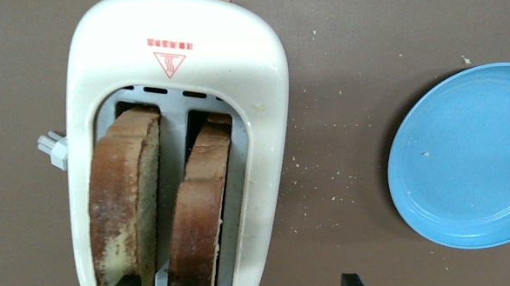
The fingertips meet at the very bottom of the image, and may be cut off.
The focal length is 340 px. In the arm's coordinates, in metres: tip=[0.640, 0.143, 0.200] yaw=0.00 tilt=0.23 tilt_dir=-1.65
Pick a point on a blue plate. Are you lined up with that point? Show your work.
Blue plate: pixel (465, 157)
Going straight down, the gripper lands at: (248, 231)
Gap right in the picture ≈ 0.221 m
Gap up in the picture ≈ -0.008 m (measured in the arm's xy plane; from this camera angle, the point appears above the landing spot)
Picture right, in the arm's axes = (cos(yaw), sin(yaw)) = (cos(0.00), sin(0.00)) = (1.000, 0.000)
Picture up, in the arm's axes = (-sin(yaw), cos(yaw)) = (0.000, 1.000)
Move = gap right × picture right + gap up × picture up = 0.221 × (1.000, 0.000) + (-0.008) × (0.000, 1.000) = (0.221, -0.008) m
New position = tip + move = (0.640, 0.143) + (0.221, -0.008) = (0.861, 0.135) m
Length of the move = √(0.221² + (-0.008)²) = 0.221 m
Lined up (within 0.02 m)? 0.221 ≥ 0.02, so no
